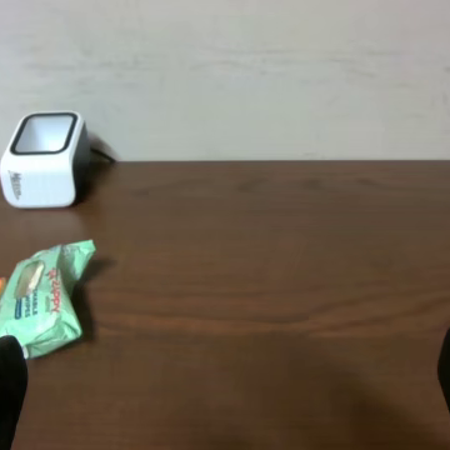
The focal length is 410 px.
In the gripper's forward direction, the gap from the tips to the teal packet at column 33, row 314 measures 16 cm.
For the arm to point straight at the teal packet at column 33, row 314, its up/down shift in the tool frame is 11 cm down.
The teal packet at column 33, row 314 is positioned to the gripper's left.
